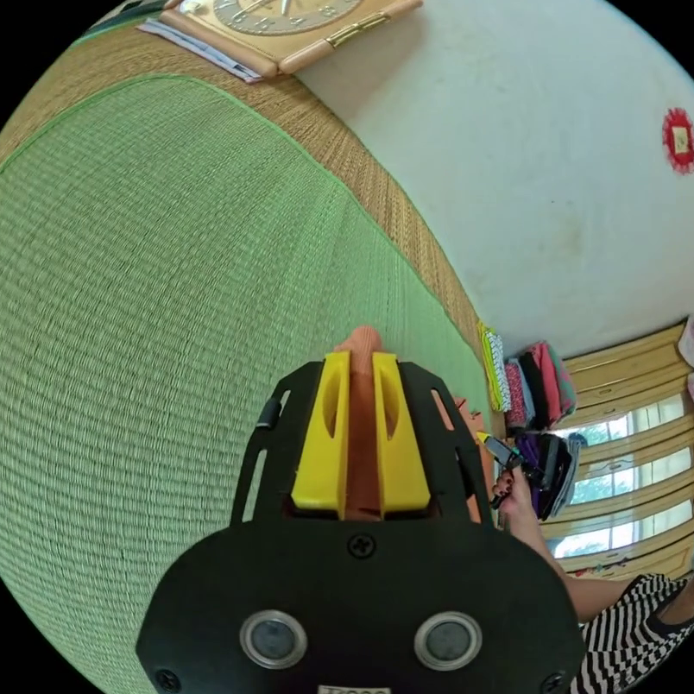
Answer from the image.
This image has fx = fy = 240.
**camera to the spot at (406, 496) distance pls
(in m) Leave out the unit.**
0.059

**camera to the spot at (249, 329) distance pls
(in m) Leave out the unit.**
0.188

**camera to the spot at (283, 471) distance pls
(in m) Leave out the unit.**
0.068

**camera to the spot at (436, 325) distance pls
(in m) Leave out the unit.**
0.536

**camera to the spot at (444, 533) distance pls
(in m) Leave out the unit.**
0.044

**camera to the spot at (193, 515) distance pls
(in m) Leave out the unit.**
0.113

